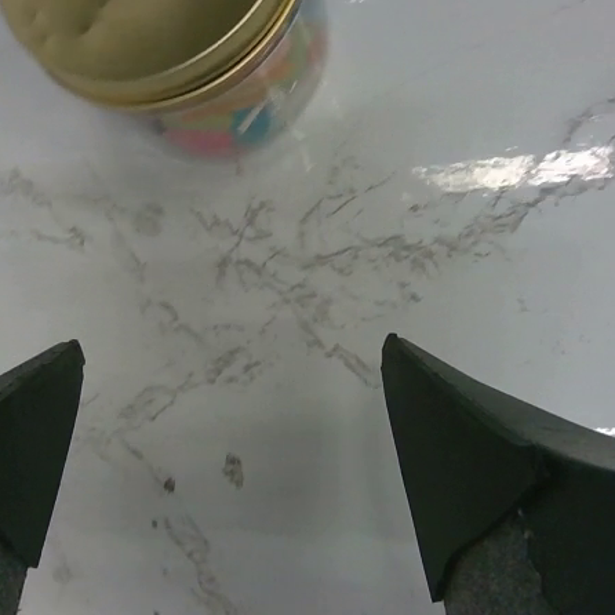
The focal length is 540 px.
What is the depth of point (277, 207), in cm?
18.5
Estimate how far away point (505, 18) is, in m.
0.168
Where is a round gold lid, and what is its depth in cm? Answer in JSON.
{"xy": [133, 28], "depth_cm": 12.8}
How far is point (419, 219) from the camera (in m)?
0.172
